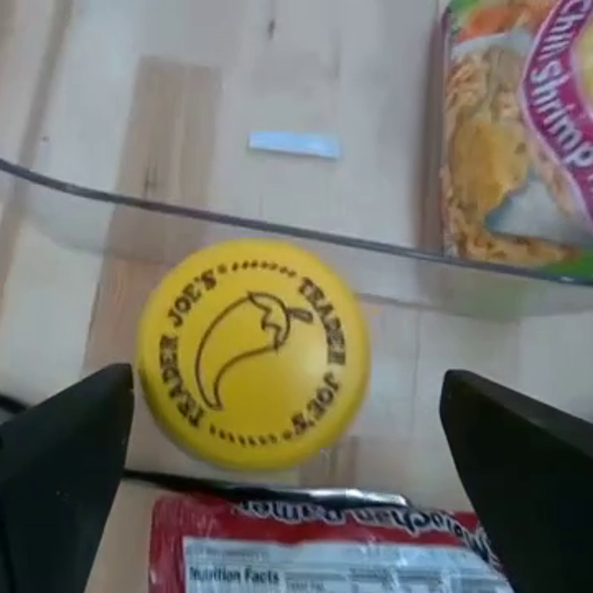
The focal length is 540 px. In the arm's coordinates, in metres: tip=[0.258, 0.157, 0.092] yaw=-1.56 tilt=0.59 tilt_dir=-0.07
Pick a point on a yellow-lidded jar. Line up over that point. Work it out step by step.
Yellow-lidded jar: pixel (252, 353)
Spot straight below the gripper: (291, 388)
Error right in the picture ~ -0.009 m
Error up in the picture ~ 0.006 m
Picture right, in the arm's axes = (cos(yaw), sin(yaw)) = (cos(-1.56), sin(-1.56)) = (0.011, -1.000)
Picture up, in the arm's axes = (-sin(yaw), cos(yaw)) = (1.000, 0.011)
Move = error right * picture right + error up * picture up = -0.009 * (0.011, -1.000) + 0.006 * (1.000, 0.011) = (0.006, 0.009) m
New position = tip + move = (0.258, 0.157) + (0.006, 0.009) = (0.264, 0.166) m
Distance to move = sqrt(0.006**2 + 0.009**2) = 0.011 m
Lined up already (within 0.02 m)? 0.011 < 0.02, so yes
